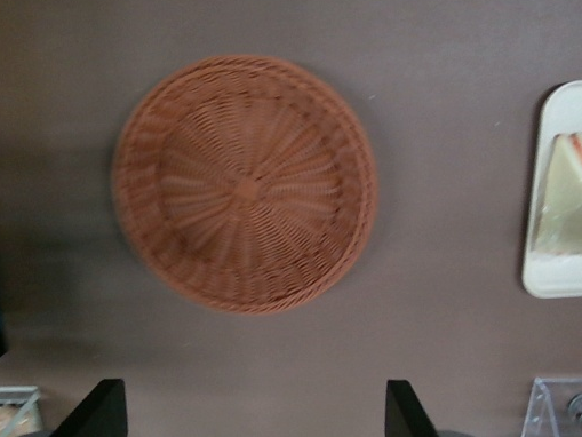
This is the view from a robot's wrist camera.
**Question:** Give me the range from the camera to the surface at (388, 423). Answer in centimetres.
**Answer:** The surface at (388, 423) is at a depth of 14.1 centimetres.

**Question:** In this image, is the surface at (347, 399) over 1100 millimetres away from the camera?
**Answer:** No.

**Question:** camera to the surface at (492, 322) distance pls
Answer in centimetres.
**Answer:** The distance between the lens and the surface at (492, 322) is 59.2 centimetres.

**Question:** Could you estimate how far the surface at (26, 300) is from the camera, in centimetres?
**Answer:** The camera sees the surface at (26, 300) at a depth of 60.5 centimetres.

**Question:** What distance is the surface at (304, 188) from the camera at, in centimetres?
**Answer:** The surface at (304, 188) appears at a camera distance of 53.3 centimetres.

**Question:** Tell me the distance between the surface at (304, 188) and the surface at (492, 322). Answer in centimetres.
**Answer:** In the real scene, the surface at (304, 188) and the surface at (492, 322) are separated by 31.7 centimetres, point to point.

